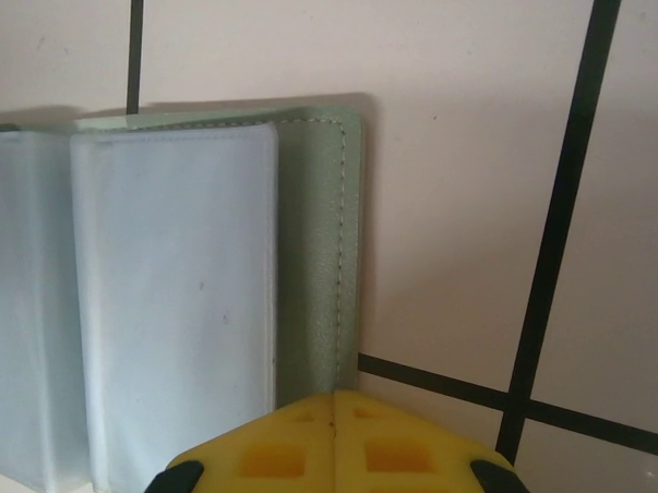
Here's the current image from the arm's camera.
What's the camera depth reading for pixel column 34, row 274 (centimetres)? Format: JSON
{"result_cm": 10.7}

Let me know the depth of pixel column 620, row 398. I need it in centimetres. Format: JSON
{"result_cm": 7.5}

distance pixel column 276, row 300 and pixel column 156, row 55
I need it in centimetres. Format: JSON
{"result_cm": 6.6}

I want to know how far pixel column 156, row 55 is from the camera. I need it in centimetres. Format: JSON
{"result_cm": 10.3}

